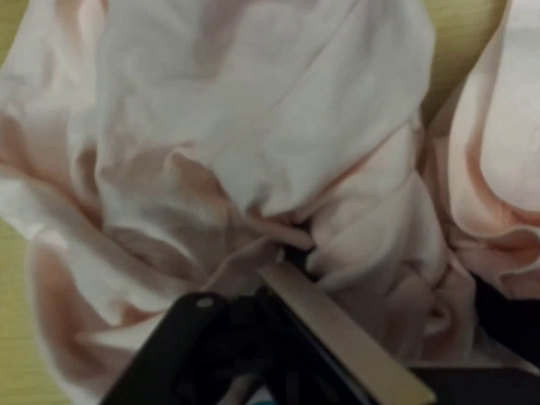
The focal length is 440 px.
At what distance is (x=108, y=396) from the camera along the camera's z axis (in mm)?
83

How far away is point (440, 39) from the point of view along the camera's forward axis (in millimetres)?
150

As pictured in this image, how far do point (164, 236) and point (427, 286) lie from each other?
0.09m

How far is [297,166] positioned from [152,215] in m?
0.06

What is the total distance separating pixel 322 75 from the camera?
135 millimetres

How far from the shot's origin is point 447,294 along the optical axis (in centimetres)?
13.6

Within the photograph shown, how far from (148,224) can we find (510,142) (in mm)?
123

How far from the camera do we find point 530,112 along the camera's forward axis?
132mm

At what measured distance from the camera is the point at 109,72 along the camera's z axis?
158 millimetres

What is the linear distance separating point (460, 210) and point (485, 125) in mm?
28

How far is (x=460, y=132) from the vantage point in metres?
0.14

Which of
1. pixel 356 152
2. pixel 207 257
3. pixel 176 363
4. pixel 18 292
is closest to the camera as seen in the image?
pixel 176 363

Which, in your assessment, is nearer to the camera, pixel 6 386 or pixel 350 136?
pixel 350 136

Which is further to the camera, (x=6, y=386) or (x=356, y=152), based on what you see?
(x=6, y=386)

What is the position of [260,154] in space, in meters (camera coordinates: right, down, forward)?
(-0.003, -0.016, 0.145)

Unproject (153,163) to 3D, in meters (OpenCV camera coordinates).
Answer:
(-0.041, -0.014, 0.159)

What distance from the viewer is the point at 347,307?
13.1 cm

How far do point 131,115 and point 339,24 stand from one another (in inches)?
3.07

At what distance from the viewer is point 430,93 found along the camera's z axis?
15.4 cm

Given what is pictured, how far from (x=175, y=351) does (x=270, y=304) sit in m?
0.03

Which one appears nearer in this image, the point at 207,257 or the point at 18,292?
the point at 207,257

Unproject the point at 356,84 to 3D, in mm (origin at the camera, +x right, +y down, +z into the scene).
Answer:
(27, -36, 133)

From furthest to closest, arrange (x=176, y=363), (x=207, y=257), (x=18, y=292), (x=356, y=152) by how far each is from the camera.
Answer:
(x=18, y=292), (x=207, y=257), (x=356, y=152), (x=176, y=363)
